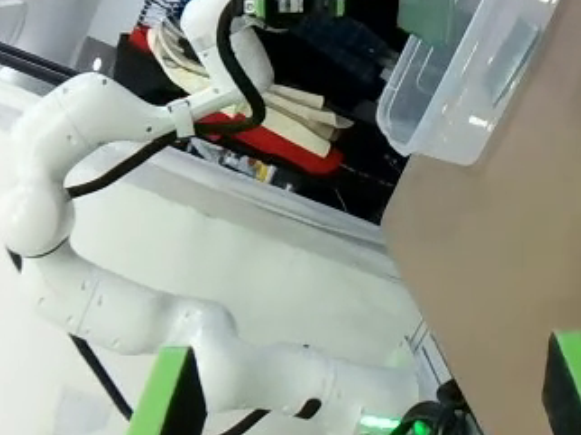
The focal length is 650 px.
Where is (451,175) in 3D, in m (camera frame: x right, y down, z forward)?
(0.219, -0.056, 0.868)

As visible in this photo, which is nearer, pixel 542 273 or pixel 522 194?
pixel 542 273

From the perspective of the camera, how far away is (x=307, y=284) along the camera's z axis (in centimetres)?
208.0

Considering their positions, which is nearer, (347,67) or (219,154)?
(347,67)

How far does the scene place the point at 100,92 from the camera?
888mm

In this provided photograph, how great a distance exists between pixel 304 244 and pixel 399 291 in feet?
1.178

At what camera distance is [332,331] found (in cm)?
213.6

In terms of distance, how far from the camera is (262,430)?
86.80 inches

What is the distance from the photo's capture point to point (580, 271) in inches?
21.40

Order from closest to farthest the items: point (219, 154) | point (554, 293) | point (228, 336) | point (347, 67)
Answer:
point (554, 293), point (228, 336), point (347, 67), point (219, 154)

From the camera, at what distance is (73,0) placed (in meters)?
5.089

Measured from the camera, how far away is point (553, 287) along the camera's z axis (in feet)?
1.879

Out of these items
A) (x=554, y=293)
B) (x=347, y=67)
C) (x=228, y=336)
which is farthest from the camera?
(x=347, y=67)

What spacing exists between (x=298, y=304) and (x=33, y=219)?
1340 mm

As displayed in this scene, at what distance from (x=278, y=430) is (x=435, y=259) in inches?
61.38

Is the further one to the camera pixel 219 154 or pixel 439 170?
pixel 219 154

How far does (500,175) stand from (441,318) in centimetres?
18.5

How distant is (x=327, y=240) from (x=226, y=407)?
1280 mm

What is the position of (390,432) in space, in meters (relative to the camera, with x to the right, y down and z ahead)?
(0.149, 0.334, 0.966)

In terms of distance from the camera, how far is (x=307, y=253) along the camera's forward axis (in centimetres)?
205.1

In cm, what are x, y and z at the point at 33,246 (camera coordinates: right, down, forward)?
(-35.2, 4.3, 84.9)

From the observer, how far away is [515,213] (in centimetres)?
68.4

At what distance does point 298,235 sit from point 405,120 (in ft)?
4.002
